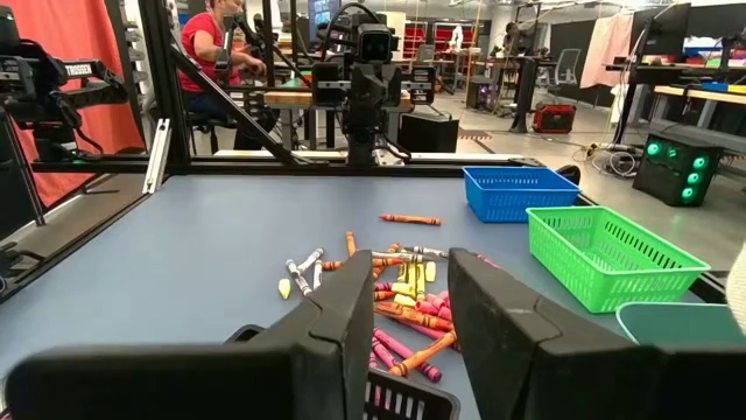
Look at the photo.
Q1. The distance from the gripper fingertips to the orange crayon at <392, 217> is what in millimetres? A rough figure will do. Digits only.
A1. 442

